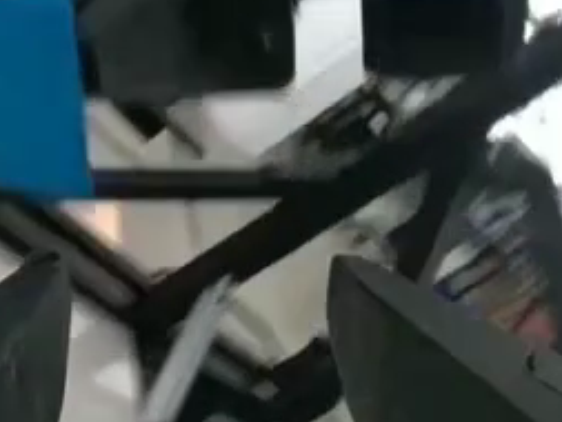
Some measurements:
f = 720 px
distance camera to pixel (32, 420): 8 cm
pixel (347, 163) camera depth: 58 cm
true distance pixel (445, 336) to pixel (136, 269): 60 cm
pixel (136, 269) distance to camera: 66 cm
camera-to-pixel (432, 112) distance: 56 cm
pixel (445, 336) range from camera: 8 cm
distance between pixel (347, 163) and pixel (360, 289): 49 cm
